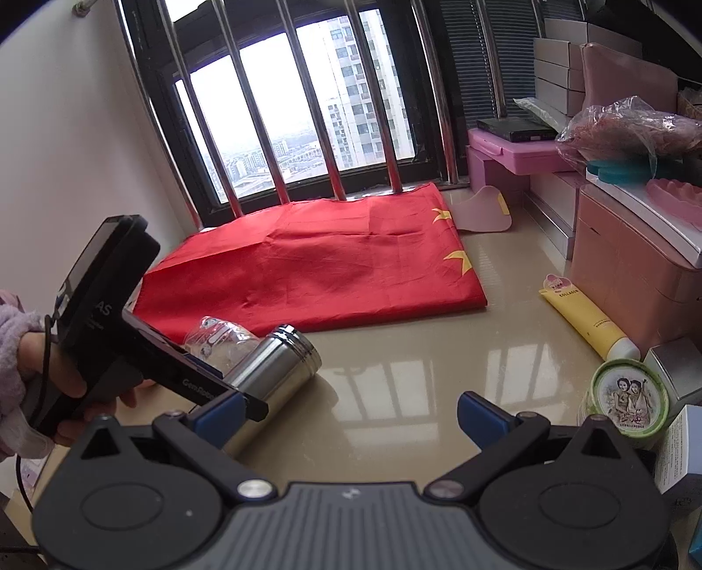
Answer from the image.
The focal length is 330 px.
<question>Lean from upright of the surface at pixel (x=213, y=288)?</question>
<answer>72 deg</answer>
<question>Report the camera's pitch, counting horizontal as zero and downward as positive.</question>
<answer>33 deg</answer>
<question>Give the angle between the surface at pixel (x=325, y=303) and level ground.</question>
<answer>8 deg</answer>
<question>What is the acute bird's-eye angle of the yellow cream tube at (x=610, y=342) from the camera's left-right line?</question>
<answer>90 deg</answer>
